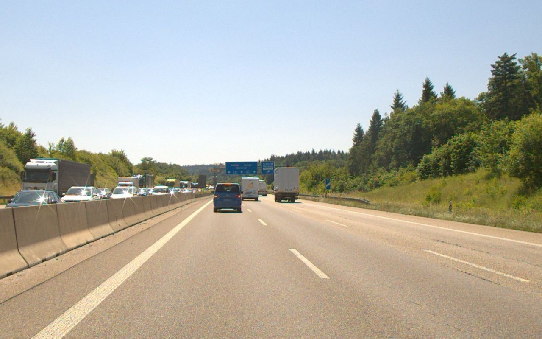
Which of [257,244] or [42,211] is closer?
[42,211]

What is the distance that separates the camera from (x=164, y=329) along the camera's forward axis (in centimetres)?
741

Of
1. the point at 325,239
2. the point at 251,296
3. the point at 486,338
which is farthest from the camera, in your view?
the point at 325,239

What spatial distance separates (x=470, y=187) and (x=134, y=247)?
36.6 meters

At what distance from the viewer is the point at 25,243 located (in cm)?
1346

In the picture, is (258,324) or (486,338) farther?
(258,324)

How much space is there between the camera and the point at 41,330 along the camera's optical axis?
7240 millimetres

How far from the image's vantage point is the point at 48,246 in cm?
1500

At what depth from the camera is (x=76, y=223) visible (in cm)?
1838

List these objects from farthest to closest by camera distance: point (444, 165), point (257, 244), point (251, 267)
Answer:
point (444, 165), point (257, 244), point (251, 267)

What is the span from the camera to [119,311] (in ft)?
27.4

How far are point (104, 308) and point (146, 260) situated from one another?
5.91 meters

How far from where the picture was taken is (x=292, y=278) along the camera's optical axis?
1173 centimetres

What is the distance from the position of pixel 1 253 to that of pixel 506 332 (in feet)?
28.3

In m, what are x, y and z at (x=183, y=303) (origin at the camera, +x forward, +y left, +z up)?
(9.05, 1.17, -1.71)

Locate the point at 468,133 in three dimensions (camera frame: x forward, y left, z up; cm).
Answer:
(7190, -2043, 347)

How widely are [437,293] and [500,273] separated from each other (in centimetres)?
312

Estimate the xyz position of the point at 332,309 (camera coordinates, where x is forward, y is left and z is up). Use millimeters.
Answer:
(8809, -795, -1709)

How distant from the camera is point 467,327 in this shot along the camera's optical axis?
777cm

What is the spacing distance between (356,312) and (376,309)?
0.39 m

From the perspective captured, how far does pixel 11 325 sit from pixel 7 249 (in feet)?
17.4

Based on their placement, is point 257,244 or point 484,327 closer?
point 484,327

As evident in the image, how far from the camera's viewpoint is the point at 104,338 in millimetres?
6814
